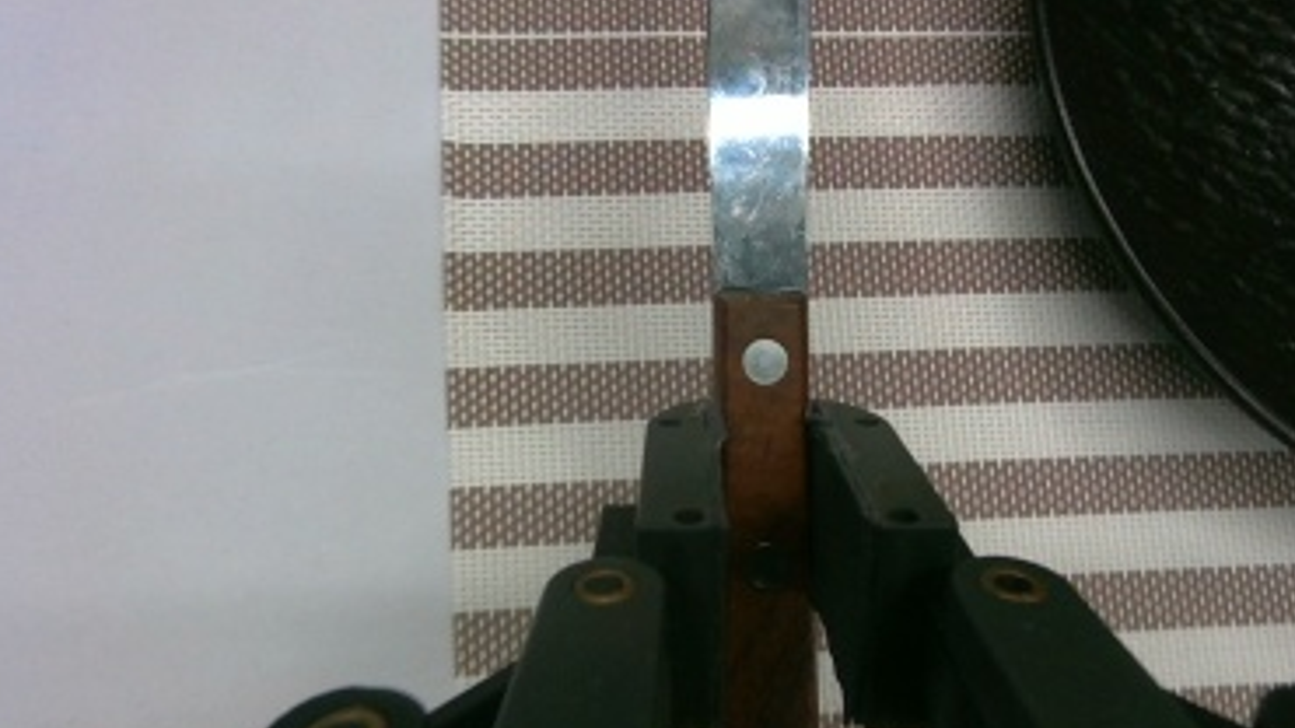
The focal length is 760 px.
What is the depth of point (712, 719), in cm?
7.3
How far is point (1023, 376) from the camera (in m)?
0.154
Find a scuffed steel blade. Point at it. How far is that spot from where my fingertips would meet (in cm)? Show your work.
Where the fingertips would meet: pixel (764, 463), depth ≈ 11.4 cm
Scuffed steel blade: pixel (757, 264), depth ≈ 9.2 cm
Ahead = object depth - fingertip depth = 9.2 - 11.4 = -2.2 cm
Right of the fingertips ≈ -0.3 cm
Down from the fingertips ≈ -2.6 cm
Straight-line distance = sqrt(ahead^2 + right^2 + down^2) = sqrt((-2.2)^2 + (-0.3)^2 + (-2.6)^2) = 3.4 cm
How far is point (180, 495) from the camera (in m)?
0.140
